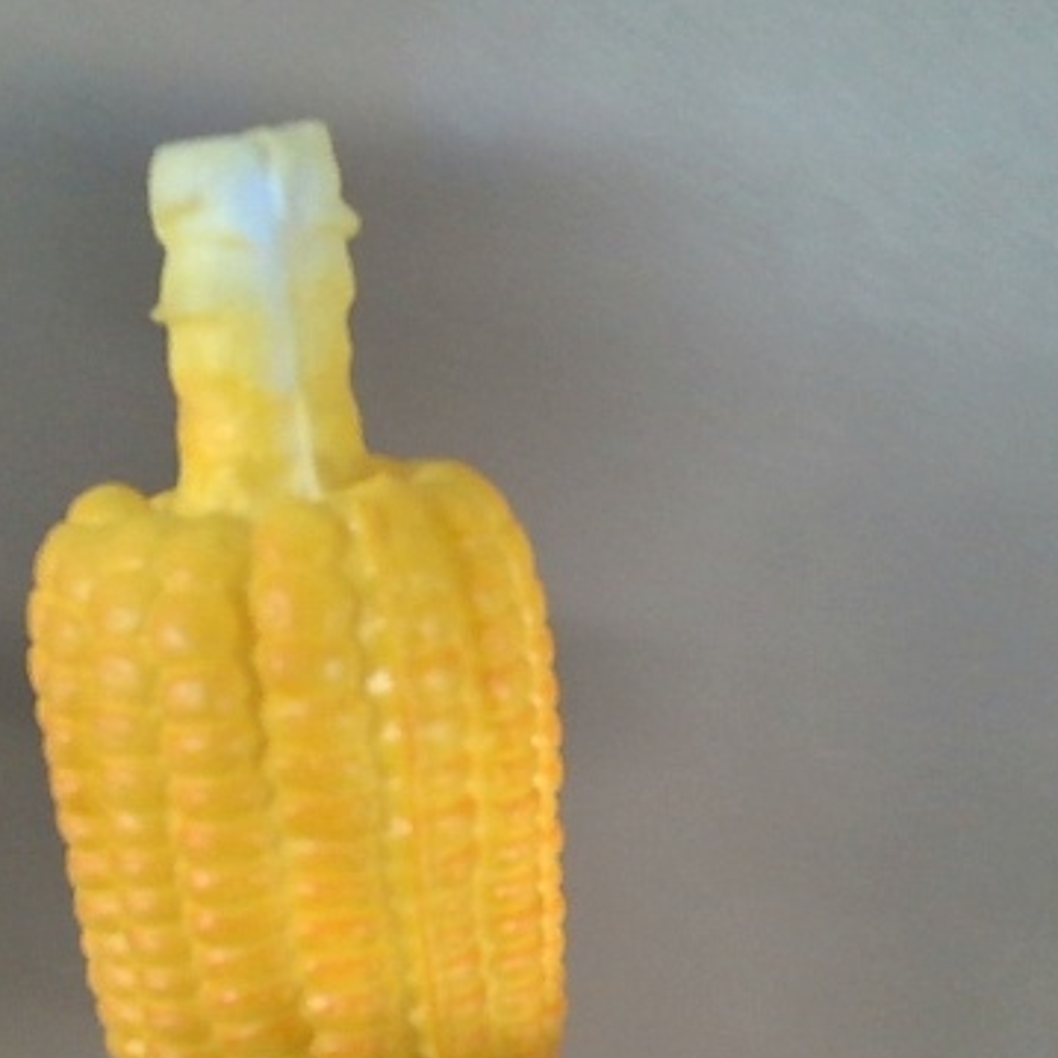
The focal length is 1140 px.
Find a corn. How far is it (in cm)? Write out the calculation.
Pixel: (296, 652)
Edges: (56, 809), (554, 717)
Apparent span = sqrt((554 - 56)**2 + (809 - 717)**2) = 506 px
Real span ~ 4.6 cm
Distance from the camera = focal length * real span / apparent span = 1140 * 4.6 / 506 = 10.4 cm
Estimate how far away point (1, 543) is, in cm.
27.5
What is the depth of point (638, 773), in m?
0.277
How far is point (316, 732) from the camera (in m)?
0.095
